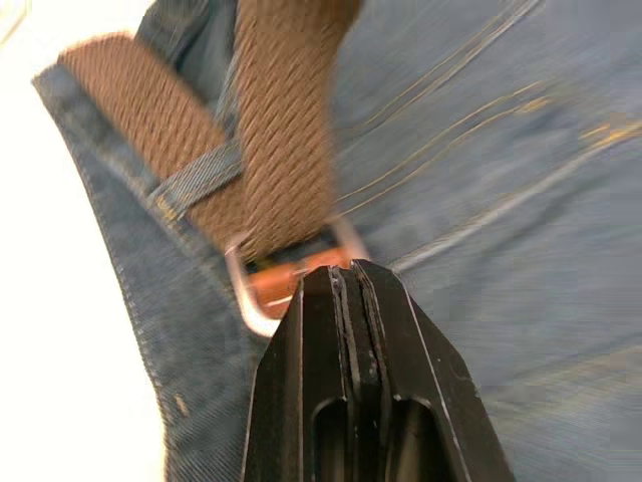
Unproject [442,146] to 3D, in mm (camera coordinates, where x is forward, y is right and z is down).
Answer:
(156, 49, -37)

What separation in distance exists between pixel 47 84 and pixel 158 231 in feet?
0.326

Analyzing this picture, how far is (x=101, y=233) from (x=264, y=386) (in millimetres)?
136

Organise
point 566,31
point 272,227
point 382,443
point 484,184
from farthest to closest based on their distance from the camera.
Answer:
point 566,31, point 484,184, point 272,227, point 382,443

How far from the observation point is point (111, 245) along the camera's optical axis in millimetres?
161

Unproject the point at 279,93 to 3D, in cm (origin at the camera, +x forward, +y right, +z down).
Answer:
(9.3, -1.0, -3.4)

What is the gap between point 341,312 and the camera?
70 mm

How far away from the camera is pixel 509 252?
0.430 feet

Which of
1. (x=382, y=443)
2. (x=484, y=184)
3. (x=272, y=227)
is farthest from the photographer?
(x=484, y=184)

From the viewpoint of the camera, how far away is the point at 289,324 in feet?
0.228

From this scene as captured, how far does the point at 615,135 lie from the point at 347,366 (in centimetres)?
15.2

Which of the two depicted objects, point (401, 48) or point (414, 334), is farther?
point (401, 48)

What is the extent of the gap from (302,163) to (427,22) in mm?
140

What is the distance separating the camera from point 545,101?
161mm

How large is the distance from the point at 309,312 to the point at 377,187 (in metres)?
0.089

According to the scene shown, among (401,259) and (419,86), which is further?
(419,86)

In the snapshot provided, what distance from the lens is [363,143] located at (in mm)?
162

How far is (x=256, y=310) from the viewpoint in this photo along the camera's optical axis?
11.0 cm

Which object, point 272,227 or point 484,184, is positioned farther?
point 484,184

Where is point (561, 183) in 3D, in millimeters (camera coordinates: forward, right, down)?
(142, 88, -20)

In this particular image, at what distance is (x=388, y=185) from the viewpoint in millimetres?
149

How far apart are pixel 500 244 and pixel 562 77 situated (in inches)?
3.49

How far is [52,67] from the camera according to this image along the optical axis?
0.600ft
